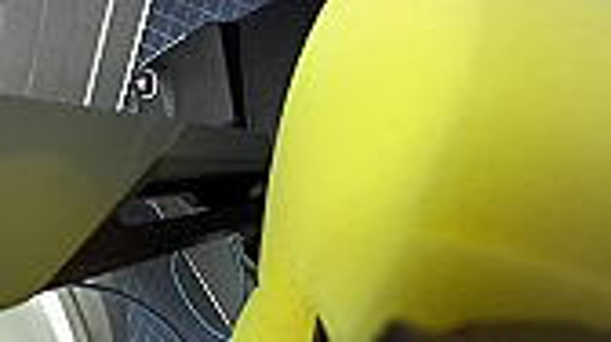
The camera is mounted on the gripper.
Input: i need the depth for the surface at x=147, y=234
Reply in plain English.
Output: The camera depth at the surface at x=147, y=234 is 16.1 cm.
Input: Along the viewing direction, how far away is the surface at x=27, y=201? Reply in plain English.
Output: The surface at x=27, y=201 appears at a camera distance of 12.1 cm.
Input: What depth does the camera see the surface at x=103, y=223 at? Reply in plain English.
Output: The surface at x=103, y=223 lies at roughly 13.8 cm from the camera.
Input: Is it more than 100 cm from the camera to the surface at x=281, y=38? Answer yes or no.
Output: No.
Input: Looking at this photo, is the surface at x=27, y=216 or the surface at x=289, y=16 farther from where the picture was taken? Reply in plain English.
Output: Looking at the surface at x=27, y=216 and the surface at x=289, y=16, the one further back is the surface at x=289, y=16.
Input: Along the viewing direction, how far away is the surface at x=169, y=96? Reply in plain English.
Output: Looking through the camera, the surface at x=169, y=96 is about 56.6 cm away.
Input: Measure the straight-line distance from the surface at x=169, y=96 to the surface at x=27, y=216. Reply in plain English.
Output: The actual distance between the surface at x=169, y=96 and the surface at x=27, y=216 is close to 49.0 cm.
